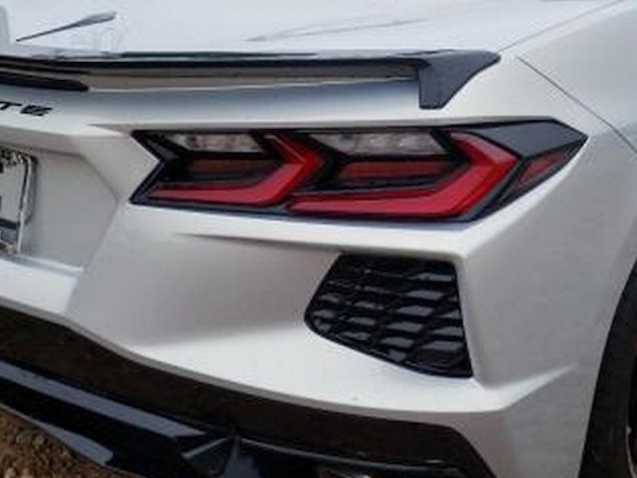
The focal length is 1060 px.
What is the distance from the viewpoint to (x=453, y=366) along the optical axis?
1625 mm

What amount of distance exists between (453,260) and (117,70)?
1.93 ft

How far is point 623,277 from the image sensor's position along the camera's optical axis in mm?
1789

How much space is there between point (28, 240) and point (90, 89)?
0.99 feet

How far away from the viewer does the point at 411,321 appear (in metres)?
1.60

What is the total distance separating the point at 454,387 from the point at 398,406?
0.09m

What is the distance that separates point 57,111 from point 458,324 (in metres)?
0.72

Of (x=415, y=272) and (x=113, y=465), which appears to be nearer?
(x=415, y=272)

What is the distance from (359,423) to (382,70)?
533mm

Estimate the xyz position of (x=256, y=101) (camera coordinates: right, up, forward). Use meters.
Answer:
(-0.09, 0.21, 1.61)

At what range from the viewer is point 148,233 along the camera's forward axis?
1661mm

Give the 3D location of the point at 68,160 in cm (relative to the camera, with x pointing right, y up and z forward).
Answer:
(-40, 13, 174)

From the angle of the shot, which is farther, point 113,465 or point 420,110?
point 113,465

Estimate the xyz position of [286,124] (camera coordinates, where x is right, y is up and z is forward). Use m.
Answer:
(-0.05, 0.17, 1.58)

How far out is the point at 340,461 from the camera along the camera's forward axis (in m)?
1.67

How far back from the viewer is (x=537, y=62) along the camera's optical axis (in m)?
1.66

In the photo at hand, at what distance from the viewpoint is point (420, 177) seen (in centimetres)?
158

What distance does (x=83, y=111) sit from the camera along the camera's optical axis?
170cm

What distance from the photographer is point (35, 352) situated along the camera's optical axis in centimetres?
189

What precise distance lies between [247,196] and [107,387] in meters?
0.44
